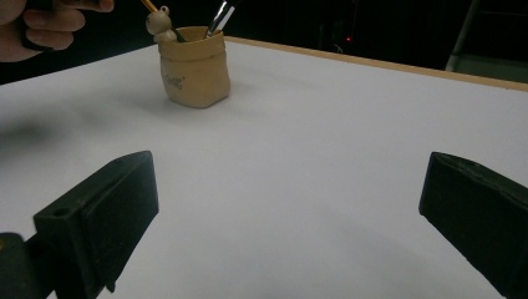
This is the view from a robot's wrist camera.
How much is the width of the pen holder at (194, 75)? About 7.8 centimeters, judging by the image.
